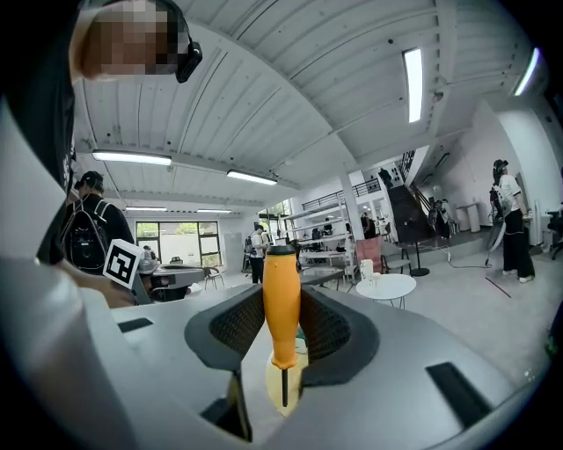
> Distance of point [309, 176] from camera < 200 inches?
Yes
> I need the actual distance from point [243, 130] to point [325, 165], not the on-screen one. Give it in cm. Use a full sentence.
As the crow flies, point [243, 130] to point [325, 165] is 237.2 centimeters.
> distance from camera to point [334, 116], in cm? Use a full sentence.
Point [334, 116] sits 175.3 centimeters from the camera.
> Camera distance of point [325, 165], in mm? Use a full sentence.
From the viewpoint of this photo, point [325, 165] is 3386 millimeters away.
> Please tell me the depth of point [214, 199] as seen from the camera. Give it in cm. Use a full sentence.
Measured from the camera, point [214, 199] is 444.6 centimeters away.
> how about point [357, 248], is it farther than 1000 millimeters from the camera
Yes
